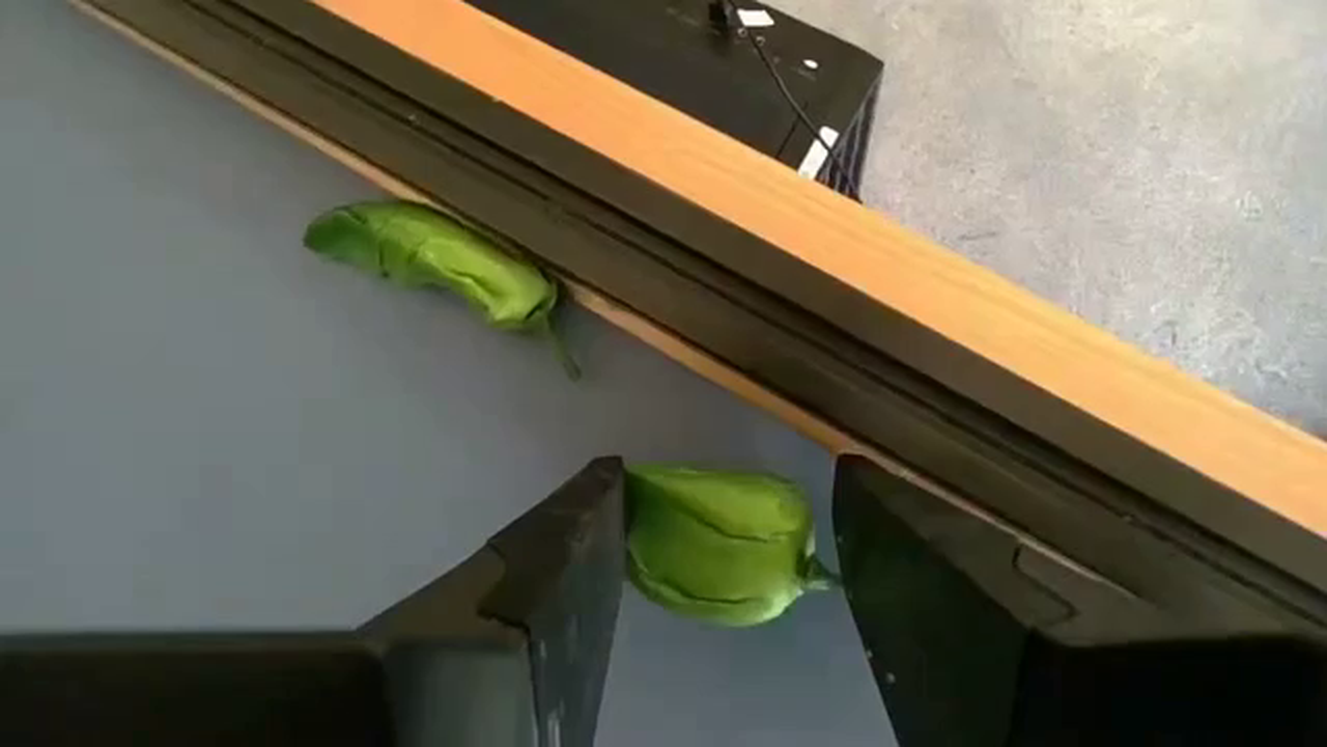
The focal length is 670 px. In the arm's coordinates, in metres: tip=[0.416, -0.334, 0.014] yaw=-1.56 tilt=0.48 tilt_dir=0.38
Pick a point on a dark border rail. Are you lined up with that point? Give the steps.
Dark border rail: pixel (871, 395)
Where the gripper would land: (729, 490)
Gap right in the picture ≈ 0.021 m
Gap up in the picture ≈ 0.015 m
Picture right, in the arm's axes = (cos(yaw), sin(yaw)) = (cos(-1.56), sin(-1.56)) = (0.011, -1.000)
Picture up, in the arm's axes = (-sin(yaw), cos(yaw)) = (1.000, 0.011)
Move = gap right · picture right + gap up · picture up = 0.021 · (0.011, -1.000) + 0.015 · (1.000, 0.011) = (0.015, -0.021) m
Goal = tip + move = (0.416, -0.334) + (0.015, -0.021) = (0.431, -0.355) m
Length of the move = √(0.015² + (-0.021)²) = 0.026 m
Lined up (within 0.02 m)? 0.026 ≥ 0.02, so no
